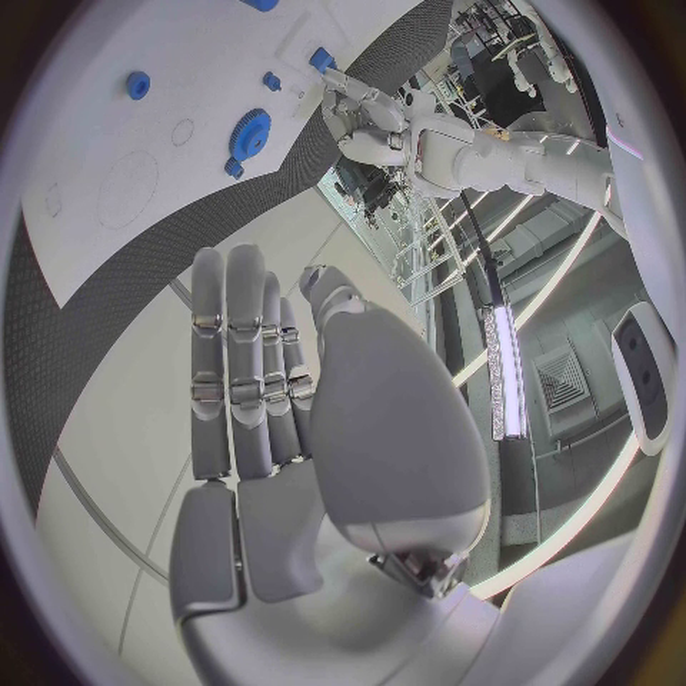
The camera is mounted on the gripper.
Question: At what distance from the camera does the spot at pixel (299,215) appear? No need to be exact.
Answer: 0.96 metres.

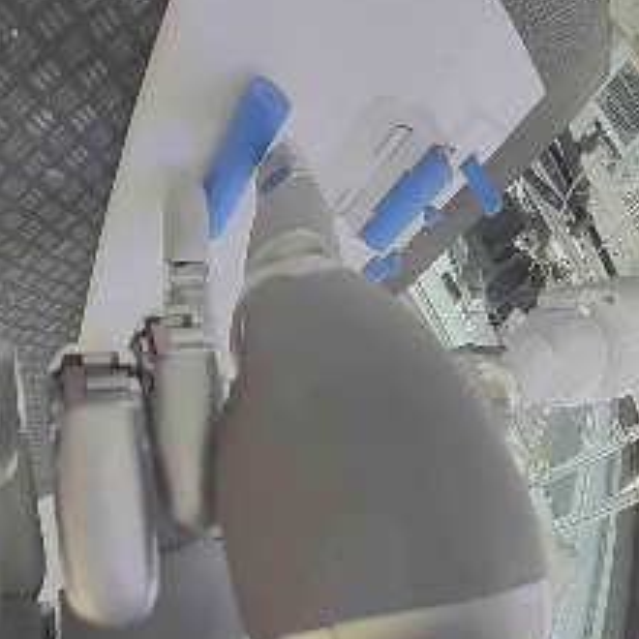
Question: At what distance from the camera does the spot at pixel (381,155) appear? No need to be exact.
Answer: 0.18 metres.

